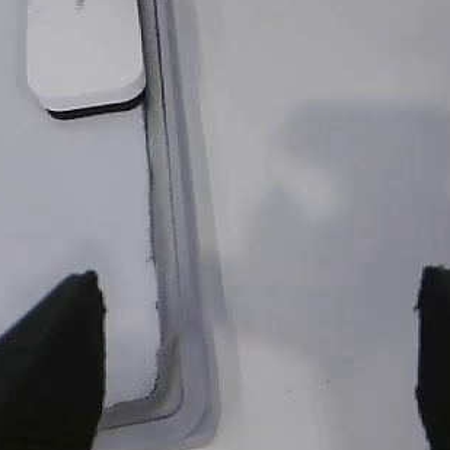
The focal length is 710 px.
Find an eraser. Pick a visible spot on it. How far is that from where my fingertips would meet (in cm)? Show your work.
Where the fingertips would meet: pixel (257, 315), depth: about 12.1 cm
Eraser: pixel (83, 25), depth: about 39.1 cm
Ahead = object depth - fingertip depth = 39.1 - 12.1 = 27.0 cm
Right of the fingertips: about -9.7 cm
Down from the fingertips: about -10.2 cm
Straight-line distance = sqrt(ahead^2 + right^2 + down^2) = sqrt(27.0^2 + (-9.7)^2 + (-10.2)^2) = 30.4 cm
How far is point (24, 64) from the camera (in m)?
0.418
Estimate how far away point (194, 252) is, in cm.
33.9
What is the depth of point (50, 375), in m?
0.092
